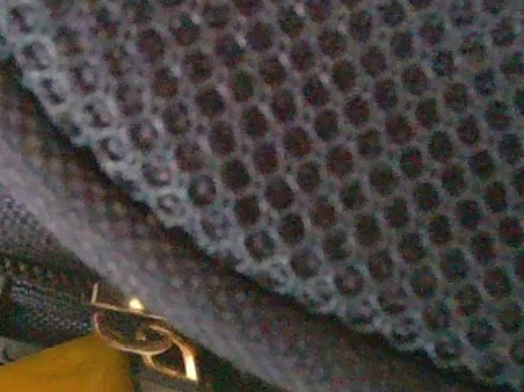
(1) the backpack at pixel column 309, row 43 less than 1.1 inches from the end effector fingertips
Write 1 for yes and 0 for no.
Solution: 0
